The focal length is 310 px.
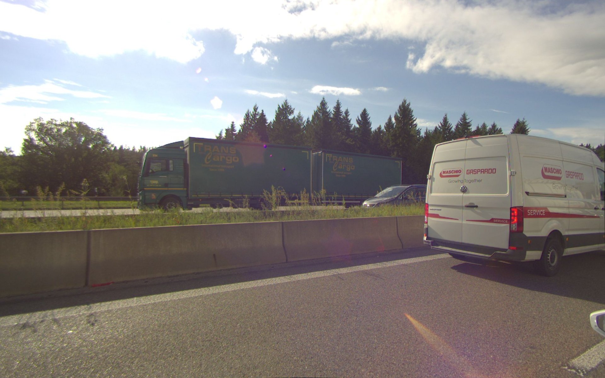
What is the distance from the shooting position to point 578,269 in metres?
6.10

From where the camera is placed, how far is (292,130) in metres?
70.0

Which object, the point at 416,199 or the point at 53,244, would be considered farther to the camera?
the point at 416,199

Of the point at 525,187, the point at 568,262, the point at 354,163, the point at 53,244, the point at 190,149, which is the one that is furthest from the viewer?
the point at 354,163

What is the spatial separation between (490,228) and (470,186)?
2.36ft

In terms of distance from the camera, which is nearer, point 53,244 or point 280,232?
point 53,244

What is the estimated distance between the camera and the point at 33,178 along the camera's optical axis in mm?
49286

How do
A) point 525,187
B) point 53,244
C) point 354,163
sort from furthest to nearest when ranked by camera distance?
point 354,163, point 525,187, point 53,244

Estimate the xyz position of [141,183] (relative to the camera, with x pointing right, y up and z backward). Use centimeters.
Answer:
(-2671, 123, -5084)

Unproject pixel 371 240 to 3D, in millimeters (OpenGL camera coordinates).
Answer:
(1728, -1210, -7994)

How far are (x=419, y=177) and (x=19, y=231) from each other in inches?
276

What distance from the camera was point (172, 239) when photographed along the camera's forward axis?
563cm

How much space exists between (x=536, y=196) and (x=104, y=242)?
7.41 m

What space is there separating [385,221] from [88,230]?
21.6 feet

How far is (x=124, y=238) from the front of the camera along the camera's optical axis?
5230 millimetres

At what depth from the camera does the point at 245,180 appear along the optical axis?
1827 centimetres

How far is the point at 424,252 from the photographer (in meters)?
5.76

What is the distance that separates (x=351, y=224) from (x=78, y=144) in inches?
2387

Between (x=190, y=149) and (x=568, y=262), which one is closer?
(x=568, y=262)

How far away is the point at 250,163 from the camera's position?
1841 cm

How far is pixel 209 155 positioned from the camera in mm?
17334

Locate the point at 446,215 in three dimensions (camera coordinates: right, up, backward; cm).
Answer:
(255, -43, -557)

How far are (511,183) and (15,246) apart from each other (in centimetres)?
777
